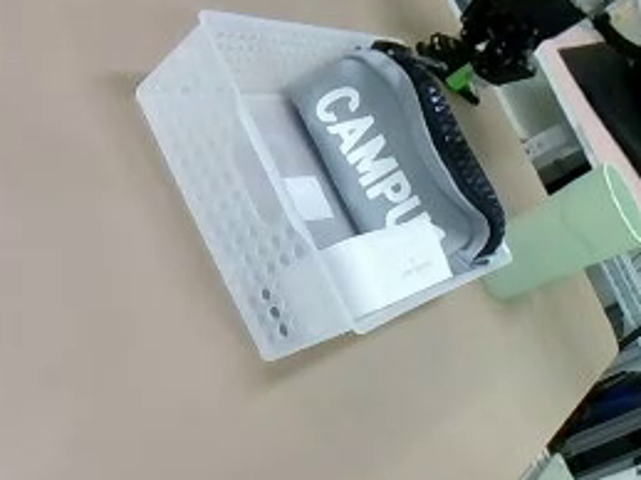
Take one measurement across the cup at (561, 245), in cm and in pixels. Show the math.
Real span ≈ 7.2 cm
Opposite edges: (544, 203), (573, 274)
Apparent span = sqrt((573 - 544)^2 + (274 - 203)^2) = 77 px
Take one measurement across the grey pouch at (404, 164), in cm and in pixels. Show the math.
Real span ≈ 10.5 cm
Opposite edges: (339, 197), (461, 136)
Apparent span = sqrt((461 - 339)^2 + (197 - 136)^2) = 136 px
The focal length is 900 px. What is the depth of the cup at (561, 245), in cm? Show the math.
Distance = focal length * real span / apparent span = 900 * 7.2 / 77 = 84.2 cm
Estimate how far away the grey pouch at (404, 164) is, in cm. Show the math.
Distance = focal length * real span / apparent span = 900 * 10.5 / 136 = 69.5 cm
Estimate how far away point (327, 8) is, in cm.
82.6
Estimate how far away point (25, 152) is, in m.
0.439
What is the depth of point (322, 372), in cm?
59.0
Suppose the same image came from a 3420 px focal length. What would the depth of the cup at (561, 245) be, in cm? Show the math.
Distance = focal length * real span / apparent span = 3420 * 7.2 / 77 = 319.8 cm
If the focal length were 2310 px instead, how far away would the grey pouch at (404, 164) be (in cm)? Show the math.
Distance = focal length * real span / apparent span = 2310 * 10.5 / 136 = 178.3 cm
